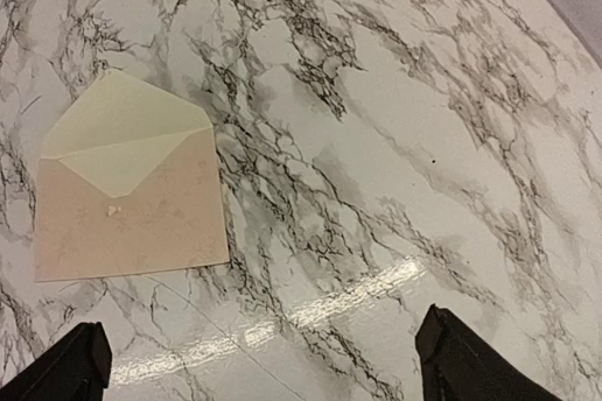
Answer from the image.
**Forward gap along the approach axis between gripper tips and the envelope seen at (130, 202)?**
191 mm

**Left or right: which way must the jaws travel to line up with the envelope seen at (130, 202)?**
left

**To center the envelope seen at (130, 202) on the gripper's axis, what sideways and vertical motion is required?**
95 mm left, 85 mm down

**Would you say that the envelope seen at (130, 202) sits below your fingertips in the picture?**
no

